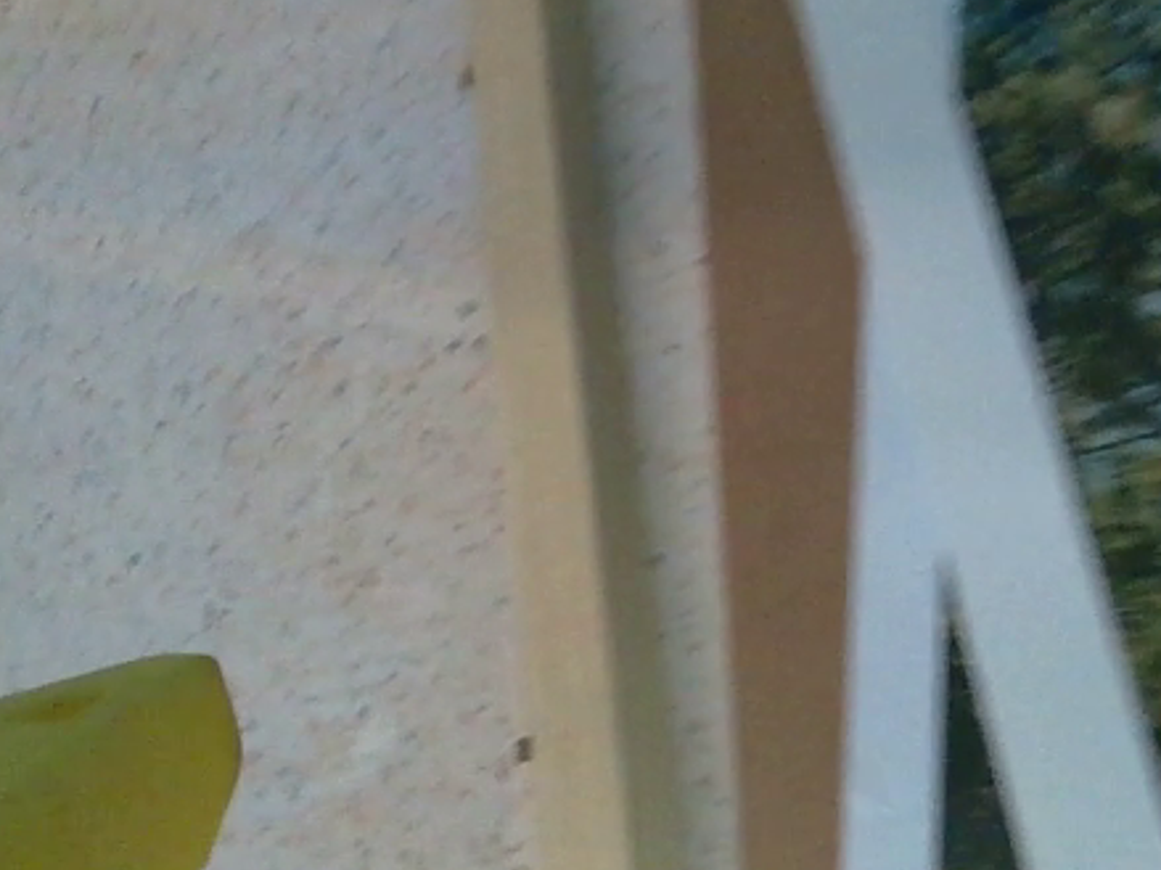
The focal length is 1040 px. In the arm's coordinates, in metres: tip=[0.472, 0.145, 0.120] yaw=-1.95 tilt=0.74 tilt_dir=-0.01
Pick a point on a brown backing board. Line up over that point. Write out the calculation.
Brown backing board: pixel (781, 244)
Where the gripper would land: (918, 624)
Offset right in the picture ≈ -0.024 m
Offset up in the picture ≈ 0.076 m
Picture right, in the arm's axes = (cos(yaw), sin(yaw)) = (cos(-1.95), sin(-1.95)) = (-0.370, -0.929)
Picture up, in the arm's axes = (-sin(yaw), cos(yaw)) = (0.929, -0.370)
Move = offset right * picture right + offset up * picture up = -0.024 * (-0.370, -0.929) + 0.076 * (0.929, -0.370) = (0.079, -0.006) m
New position = tip + move = (0.472, 0.145) + (0.079, -0.006) = (0.551, 0.139) m
Length of the move = sqrt(0.079^2 + (-0.006)^2) = 0.079 m
Lined up already (within 0.02 m)? 0.079 >= 0.02, so no
